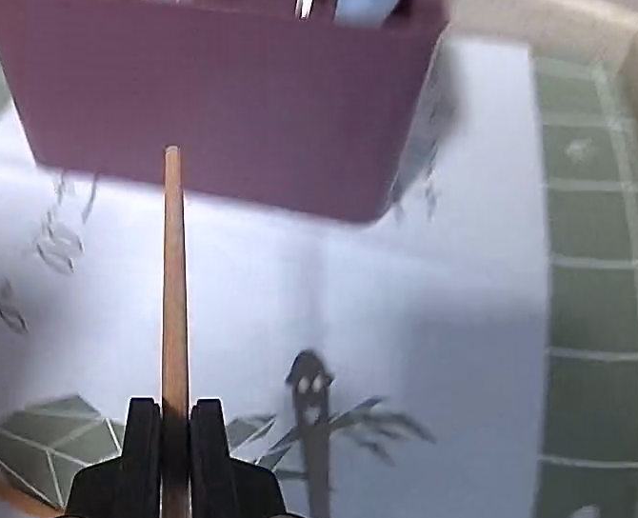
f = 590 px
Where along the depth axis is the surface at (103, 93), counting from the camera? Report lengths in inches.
8.9 inches

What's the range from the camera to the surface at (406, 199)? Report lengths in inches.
11.2 inches

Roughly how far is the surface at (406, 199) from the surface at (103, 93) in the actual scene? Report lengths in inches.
5.9 inches

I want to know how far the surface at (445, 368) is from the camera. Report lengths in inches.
9.2 inches

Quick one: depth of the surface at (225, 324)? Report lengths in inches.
9.3 inches

